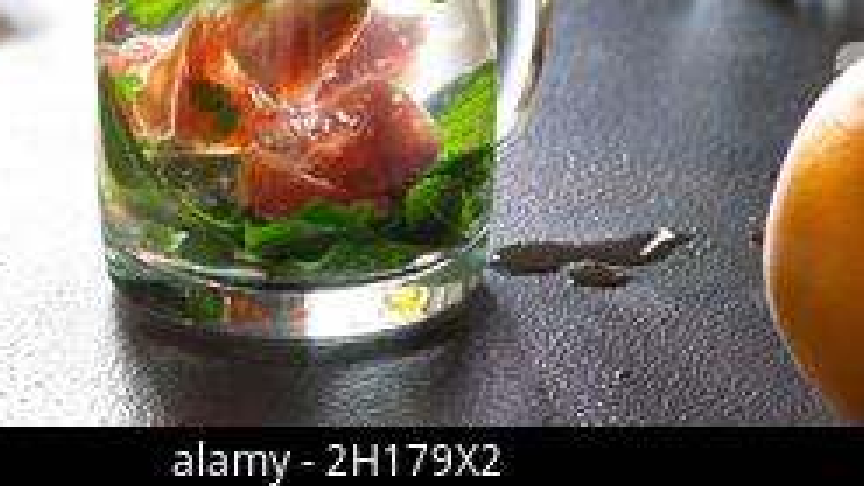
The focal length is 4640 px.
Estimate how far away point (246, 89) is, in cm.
91.9
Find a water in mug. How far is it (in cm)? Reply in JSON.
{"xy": [295, 124], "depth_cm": 91.8}
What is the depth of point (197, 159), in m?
0.922
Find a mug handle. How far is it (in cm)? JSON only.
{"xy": [519, 5], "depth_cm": 98.1}
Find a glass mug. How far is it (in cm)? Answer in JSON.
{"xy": [309, 75], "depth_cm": 92.0}
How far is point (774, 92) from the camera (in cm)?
109.7
